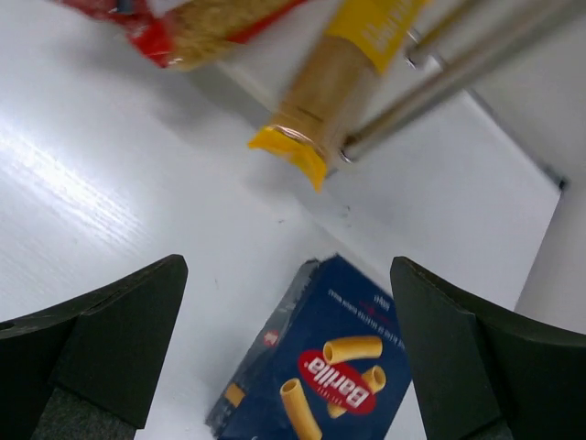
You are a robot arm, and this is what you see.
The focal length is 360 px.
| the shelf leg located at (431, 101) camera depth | 26.8cm |
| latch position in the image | no latch in this image |
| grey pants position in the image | no grey pants in this image |
